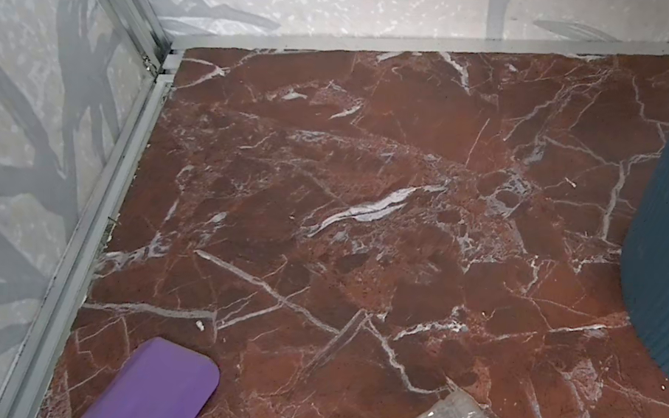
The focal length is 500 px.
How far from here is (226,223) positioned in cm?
44.6

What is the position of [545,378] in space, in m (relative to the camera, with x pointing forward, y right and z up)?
(0.331, 0.150, -0.113)

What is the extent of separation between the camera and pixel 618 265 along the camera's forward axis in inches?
14.20

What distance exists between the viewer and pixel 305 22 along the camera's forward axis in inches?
22.25

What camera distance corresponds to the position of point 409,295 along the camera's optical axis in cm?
38.2

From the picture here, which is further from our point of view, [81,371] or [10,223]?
[10,223]

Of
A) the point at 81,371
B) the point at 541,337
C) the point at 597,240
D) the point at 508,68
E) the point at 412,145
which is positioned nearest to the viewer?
the point at 541,337

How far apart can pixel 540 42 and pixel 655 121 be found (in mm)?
146

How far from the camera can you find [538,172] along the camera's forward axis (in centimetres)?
41.6

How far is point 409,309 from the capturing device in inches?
14.79

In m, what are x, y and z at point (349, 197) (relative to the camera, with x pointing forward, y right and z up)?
(0.437, 0.017, 0.009)

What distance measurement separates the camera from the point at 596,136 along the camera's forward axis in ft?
1.392

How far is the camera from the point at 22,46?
46.8 cm

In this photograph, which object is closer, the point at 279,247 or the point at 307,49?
the point at 279,247

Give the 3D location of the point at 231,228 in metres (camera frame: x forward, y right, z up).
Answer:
(0.442, -0.082, -0.016)

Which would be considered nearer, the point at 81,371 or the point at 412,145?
the point at 81,371

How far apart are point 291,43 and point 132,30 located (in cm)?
16.9

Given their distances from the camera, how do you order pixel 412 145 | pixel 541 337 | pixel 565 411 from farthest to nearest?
1. pixel 412 145
2. pixel 541 337
3. pixel 565 411

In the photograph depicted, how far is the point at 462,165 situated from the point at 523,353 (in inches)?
6.49

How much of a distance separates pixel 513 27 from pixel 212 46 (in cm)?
33.4

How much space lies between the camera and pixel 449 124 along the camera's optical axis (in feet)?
1.508

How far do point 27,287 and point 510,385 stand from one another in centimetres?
41.0

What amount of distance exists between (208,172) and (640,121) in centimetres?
40.5
